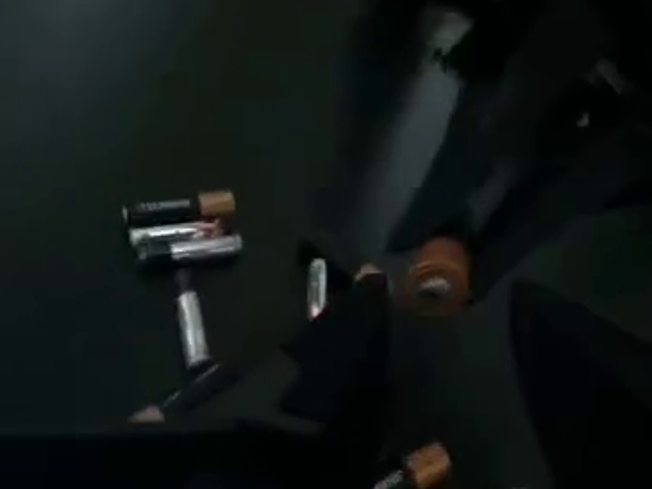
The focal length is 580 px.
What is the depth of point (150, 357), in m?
0.226
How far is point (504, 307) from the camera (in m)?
0.300
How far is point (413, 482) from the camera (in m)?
0.213
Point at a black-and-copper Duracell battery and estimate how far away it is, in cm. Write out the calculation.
Location: (213, 204)
Opposite edges: (124, 217), (234, 201)
Apparent size = √((234 − 124)² + (217 − 201)²) = 111 px
True size ≈ 4.8 cm
Depth = focal length × true size / apparent size = 580 × 4.8 / 111 = 25.1 cm
